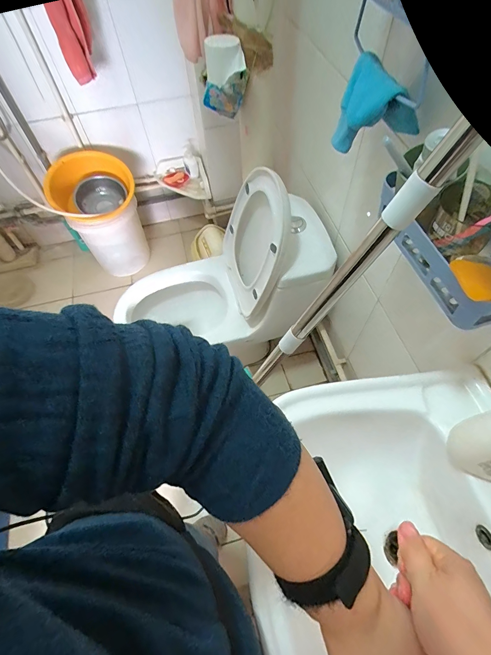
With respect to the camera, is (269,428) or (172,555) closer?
(269,428)

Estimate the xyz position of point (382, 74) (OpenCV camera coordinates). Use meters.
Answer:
(0.207, -0.383, 0.499)

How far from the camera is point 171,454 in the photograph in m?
0.15

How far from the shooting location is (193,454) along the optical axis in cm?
15.7

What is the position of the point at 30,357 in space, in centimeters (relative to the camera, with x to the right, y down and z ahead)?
(-8.2, 1.1, 12.6)

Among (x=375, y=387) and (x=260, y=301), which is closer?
(x=375, y=387)

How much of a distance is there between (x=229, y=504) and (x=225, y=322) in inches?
37.92

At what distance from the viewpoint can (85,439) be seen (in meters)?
0.13

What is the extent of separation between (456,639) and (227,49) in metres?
1.10

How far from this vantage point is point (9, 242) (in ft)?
6.03

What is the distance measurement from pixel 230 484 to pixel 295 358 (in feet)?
4.16

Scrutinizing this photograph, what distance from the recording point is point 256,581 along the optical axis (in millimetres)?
413

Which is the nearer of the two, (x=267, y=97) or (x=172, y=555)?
(x=172, y=555)

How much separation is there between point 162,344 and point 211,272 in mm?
1130

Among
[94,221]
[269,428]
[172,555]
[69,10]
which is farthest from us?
[94,221]

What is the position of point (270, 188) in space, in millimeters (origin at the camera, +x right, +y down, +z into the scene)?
(62, -345, 816)

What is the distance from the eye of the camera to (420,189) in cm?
28.4

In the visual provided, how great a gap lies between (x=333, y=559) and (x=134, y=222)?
4.843ft

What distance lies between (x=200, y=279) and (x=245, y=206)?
380mm

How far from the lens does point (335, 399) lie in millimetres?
527

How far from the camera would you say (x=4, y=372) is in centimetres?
11.8

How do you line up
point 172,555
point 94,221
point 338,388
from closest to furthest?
point 172,555 < point 338,388 < point 94,221

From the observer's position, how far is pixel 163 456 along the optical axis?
150 mm
